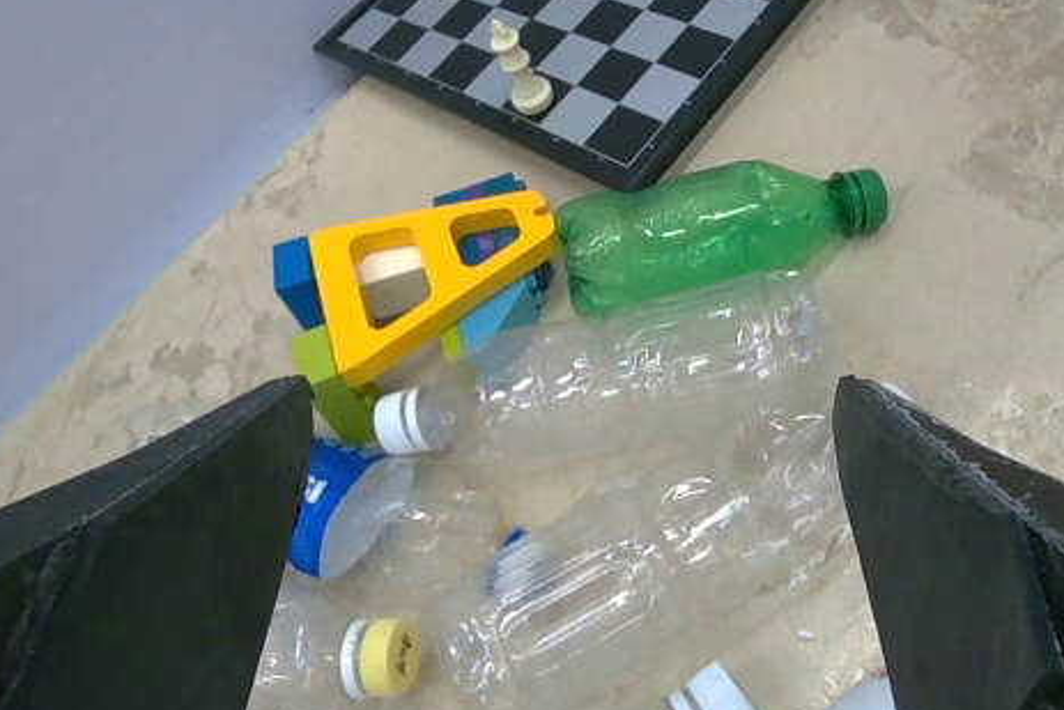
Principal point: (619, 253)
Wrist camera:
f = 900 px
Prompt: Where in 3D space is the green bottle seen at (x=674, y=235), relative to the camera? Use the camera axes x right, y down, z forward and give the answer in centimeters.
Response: (2.6, -0.8, 41.9)

